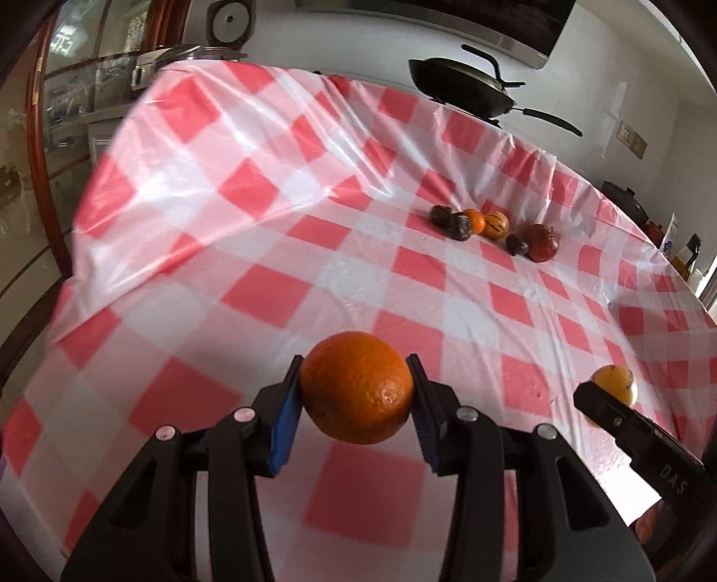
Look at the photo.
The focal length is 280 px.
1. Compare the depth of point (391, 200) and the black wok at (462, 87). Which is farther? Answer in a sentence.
Of point (391, 200) and the black wok at (462, 87), the camera is farther from the black wok at (462, 87).
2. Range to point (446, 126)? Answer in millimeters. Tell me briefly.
From the lens, point (446, 126) is about 362 millimeters away.
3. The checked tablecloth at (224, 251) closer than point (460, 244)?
yes
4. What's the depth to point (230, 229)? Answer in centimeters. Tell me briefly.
From the lens, point (230, 229) is about 23.9 centimeters away.
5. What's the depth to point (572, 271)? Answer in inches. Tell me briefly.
The range from the camera to point (572, 271) is 15.8 inches.
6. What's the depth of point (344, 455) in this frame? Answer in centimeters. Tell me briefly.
Looking through the camera, point (344, 455) is about 13.2 centimeters away.
